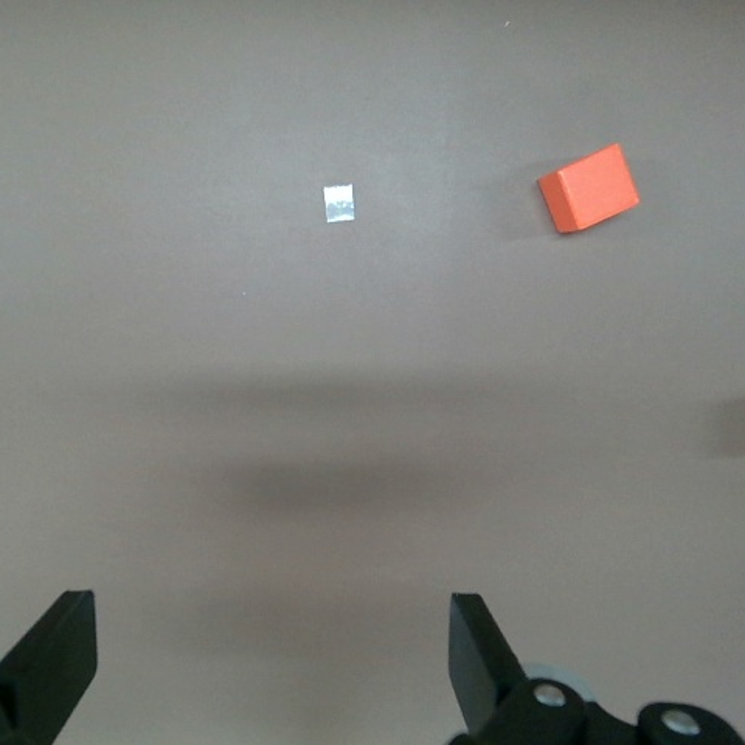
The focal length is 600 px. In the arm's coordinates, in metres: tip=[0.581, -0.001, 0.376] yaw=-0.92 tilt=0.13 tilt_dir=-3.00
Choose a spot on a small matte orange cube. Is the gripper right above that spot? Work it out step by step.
Small matte orange cube: pixel (592, 190)
Spot straight below the gripper: (328, 362)
Gap right in the picture ≈ 0.204 m
Gap up in the picture ≈ 0.140 m
Picture right, in the arm's axes = (cos(yaw), sin(yaw)) = (cos(-0.92), sin(-0.92)) = (0.606, -0.796)
Picture up, in the arm's axes = (-sin(yaw), cos(yaw)) = (0.796, 0.606)
Move = gap right × picture right + gap up × picture up = 0.204 × (0.606, -0.796) + 0.140 × (0.796, 0.606) = (0.235, -0.078) m
Target = tip + move = (0.581, -0.001) + (0.235, -0.078) = (0.816, -0.079) m
Length of the move = √(0.235² + (-0.078)²) = 0.248 m
Lined up (within 0.02 m)? 0.248 ≥ 0.02, so no
